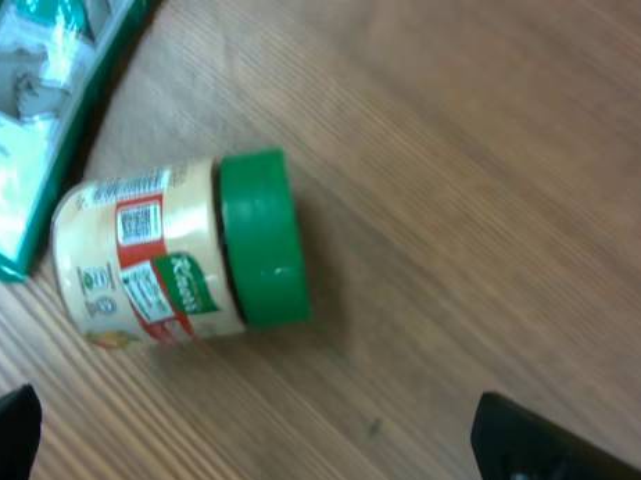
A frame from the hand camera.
Suppose someone pokes the jar so it slides left in the picture; does it go toward the centre or away from the centre of the frame?
away from the centre
Swinging the camera to the left, is the jar lost from view later or earlier than the middle of the current shot?
later
